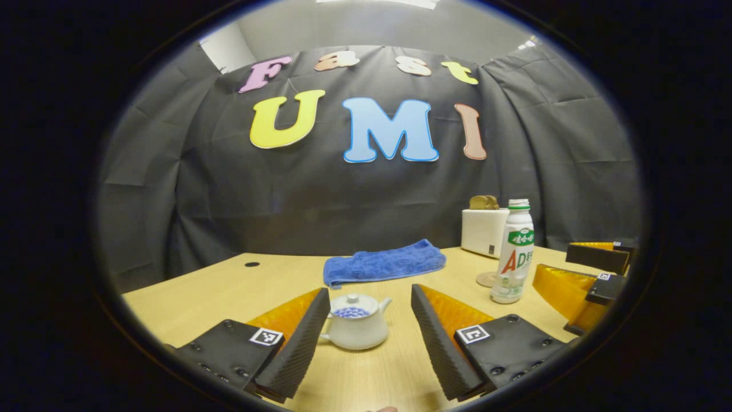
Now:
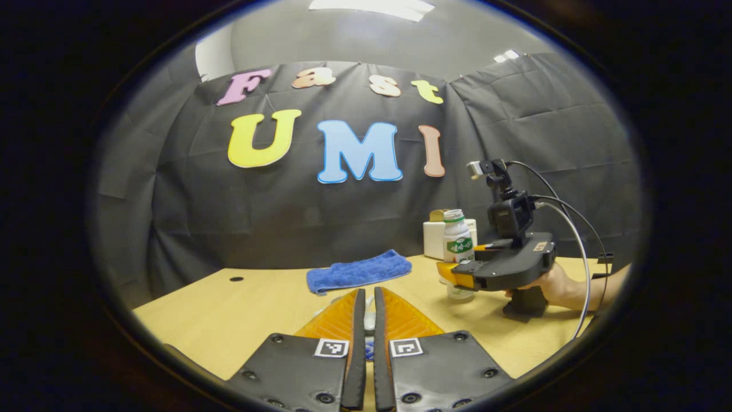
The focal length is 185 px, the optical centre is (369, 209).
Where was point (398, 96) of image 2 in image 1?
[429, 76]
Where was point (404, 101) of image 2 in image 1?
[436, 80]
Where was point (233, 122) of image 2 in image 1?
[255, 106]
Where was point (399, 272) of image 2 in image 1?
[430, 266]
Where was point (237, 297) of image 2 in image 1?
[245, 284]
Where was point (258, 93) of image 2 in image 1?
[280, 78]
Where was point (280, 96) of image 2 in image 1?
[303, 79]
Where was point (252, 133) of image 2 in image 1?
[274, 115]
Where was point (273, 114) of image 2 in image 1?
[296, 96]
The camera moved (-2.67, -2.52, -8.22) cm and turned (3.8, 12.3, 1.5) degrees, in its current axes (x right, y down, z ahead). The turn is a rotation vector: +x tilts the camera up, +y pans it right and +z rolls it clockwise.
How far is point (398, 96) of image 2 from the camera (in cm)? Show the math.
In image 1: (429, 76)
Lens distortion: too large to triangulate
Depth by eye ≈ 85.3 cm
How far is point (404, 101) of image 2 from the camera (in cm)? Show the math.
In image 1: (436, 80)
Lens distortion: too large to triangulate
Depth by eye ≈ 85.6 cm
